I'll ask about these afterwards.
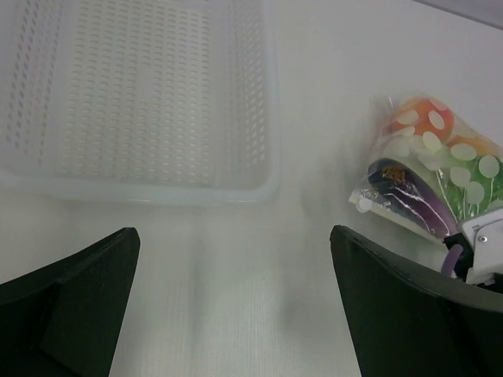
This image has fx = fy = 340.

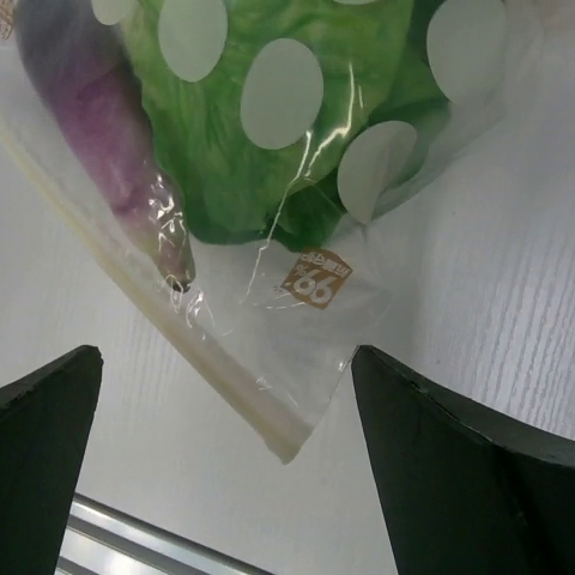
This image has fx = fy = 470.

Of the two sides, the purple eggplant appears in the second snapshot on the left.
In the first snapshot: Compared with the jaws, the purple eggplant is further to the right in the image.
